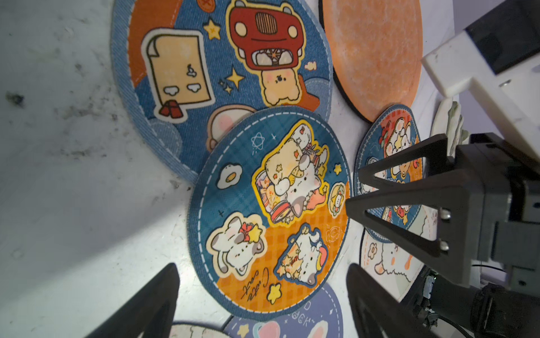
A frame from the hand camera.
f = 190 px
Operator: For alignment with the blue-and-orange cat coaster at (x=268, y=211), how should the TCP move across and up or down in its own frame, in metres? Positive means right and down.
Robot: 0.002, 0.021
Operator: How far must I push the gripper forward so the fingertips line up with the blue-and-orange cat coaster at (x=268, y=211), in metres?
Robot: 0.072
